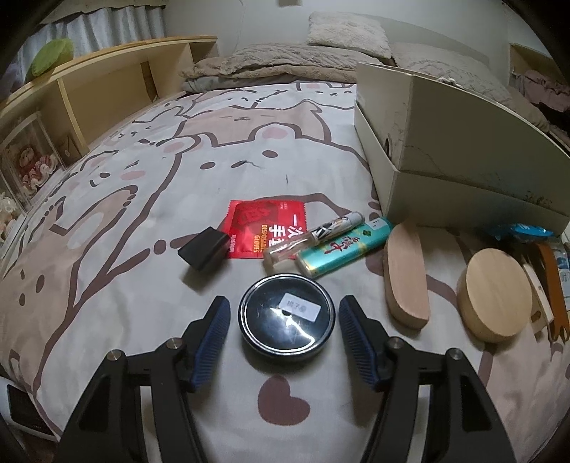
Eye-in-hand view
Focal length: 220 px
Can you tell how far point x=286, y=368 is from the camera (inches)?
3.8 in or so.
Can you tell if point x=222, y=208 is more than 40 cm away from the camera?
No.
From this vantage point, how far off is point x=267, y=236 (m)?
It's roughly 0.158 m from the lens.
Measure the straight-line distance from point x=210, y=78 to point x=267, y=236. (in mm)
Looks like 881 mm.
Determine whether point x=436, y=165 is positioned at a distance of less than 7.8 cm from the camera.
No.
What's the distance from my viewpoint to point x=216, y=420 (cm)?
Its depth is about 7.7 cm.
